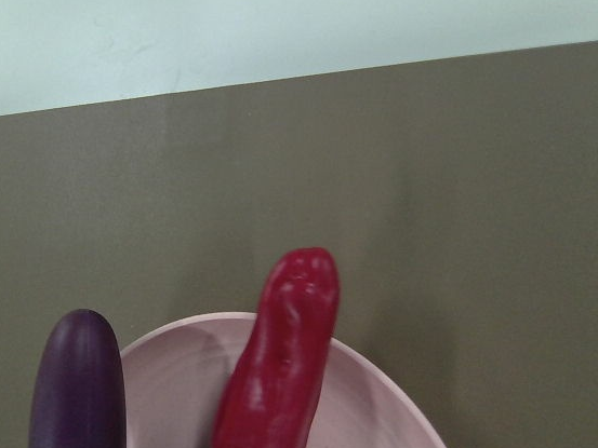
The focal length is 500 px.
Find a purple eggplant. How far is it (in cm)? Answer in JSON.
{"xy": [76, 402], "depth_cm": 20.0}
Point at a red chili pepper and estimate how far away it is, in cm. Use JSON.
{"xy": [279, 379], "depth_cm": 20.7}
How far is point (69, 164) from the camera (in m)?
0.318
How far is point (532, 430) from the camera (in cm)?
20.8
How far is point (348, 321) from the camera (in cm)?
24.1
